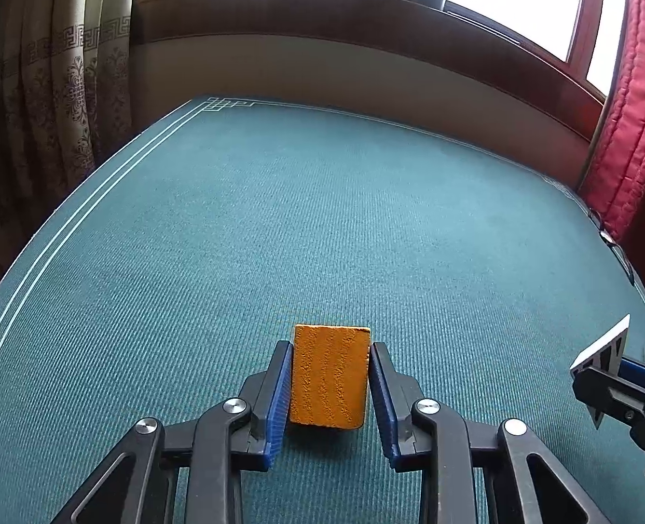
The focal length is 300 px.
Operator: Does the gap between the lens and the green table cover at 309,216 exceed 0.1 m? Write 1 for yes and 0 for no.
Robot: 1
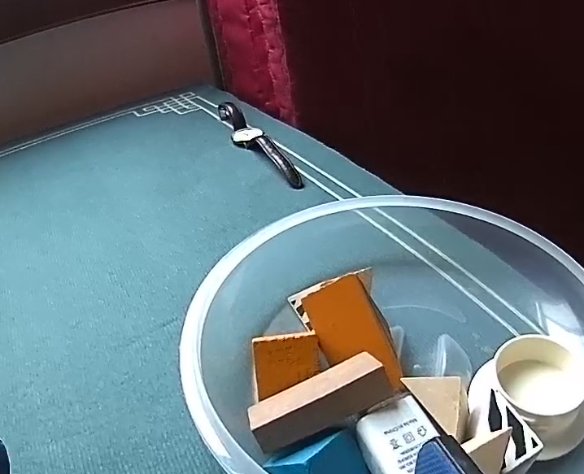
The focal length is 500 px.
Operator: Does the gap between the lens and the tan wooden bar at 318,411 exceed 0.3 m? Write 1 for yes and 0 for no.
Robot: 0
